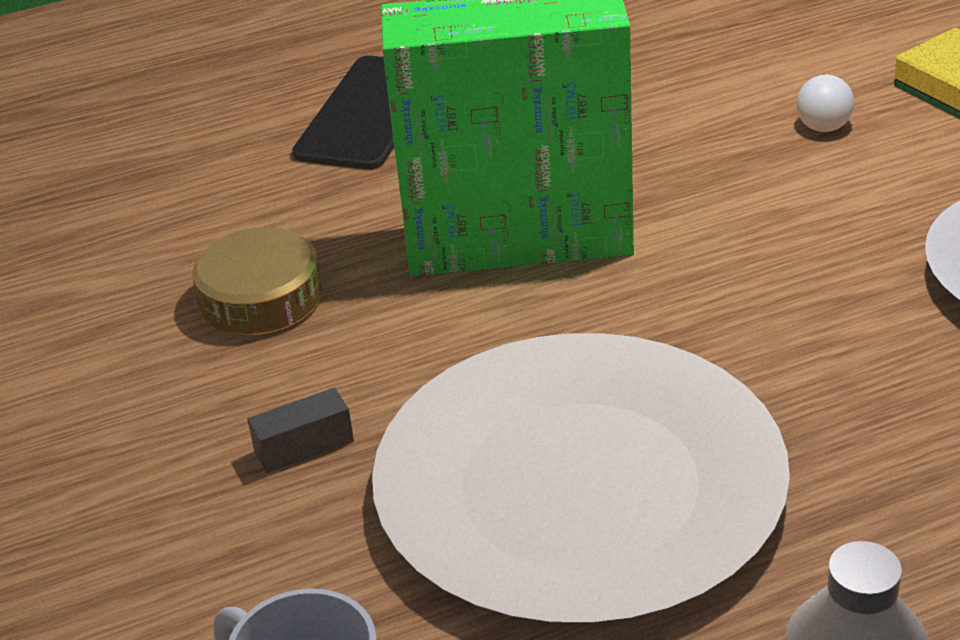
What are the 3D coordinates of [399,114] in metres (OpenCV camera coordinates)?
(-0.052, -0.133, 1.070)

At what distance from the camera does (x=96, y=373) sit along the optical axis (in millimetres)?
1093

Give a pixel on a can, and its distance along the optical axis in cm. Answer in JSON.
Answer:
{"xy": [257, 281], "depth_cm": 110.1}

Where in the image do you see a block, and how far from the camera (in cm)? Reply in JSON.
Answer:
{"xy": [300, 429], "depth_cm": 99.8}

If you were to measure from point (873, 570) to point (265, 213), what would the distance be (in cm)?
64.5

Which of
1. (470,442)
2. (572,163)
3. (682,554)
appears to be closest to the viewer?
(682,554)

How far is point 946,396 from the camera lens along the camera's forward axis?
1.02m

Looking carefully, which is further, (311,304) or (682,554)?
(311,304)

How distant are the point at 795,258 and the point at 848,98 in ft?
0.55

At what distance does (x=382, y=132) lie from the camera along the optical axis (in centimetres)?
128.8

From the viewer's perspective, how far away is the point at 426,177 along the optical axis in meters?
1.10

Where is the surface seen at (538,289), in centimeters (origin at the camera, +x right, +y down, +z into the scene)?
(4.0, -2.1, 113.0)

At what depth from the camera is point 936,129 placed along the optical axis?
125.1 centimetres

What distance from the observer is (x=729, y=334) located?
107.8 cm

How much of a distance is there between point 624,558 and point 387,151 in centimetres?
45.9

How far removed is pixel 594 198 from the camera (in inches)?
44.13

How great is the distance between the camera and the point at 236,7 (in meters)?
1.49

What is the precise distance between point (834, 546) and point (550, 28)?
36.7 cm

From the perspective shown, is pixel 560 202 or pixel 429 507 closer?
pixel 429 507
